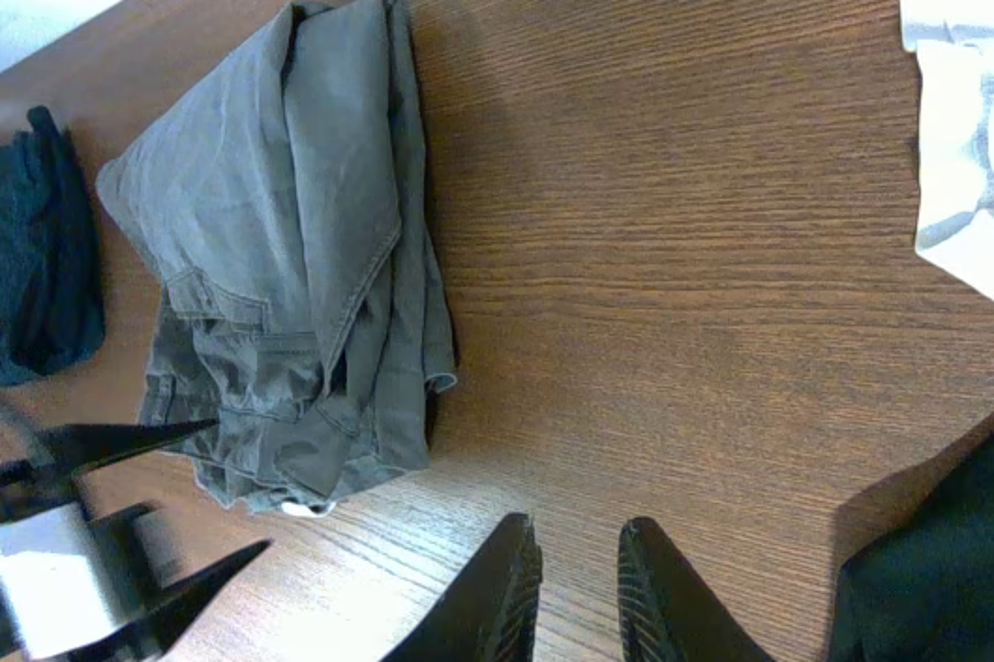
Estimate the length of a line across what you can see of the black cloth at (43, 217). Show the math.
True size ~ 25.8 cm
Opposite edges: (43, 107), (43, 376)
Size in pixels = 376 - 107 = 269 px
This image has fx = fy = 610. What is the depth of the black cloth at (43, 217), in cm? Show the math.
Depth = focal length * true size / size in pixels = 610 * 25.8 / 269 = 58.5 cm
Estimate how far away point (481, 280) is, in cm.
31.7
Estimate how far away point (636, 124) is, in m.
0.261
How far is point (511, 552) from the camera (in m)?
0.078
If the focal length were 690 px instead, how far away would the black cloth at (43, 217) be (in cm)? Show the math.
Depth = focal length * true size / size in pixels = 690 * 25.8 / 269 = 66.2 cm
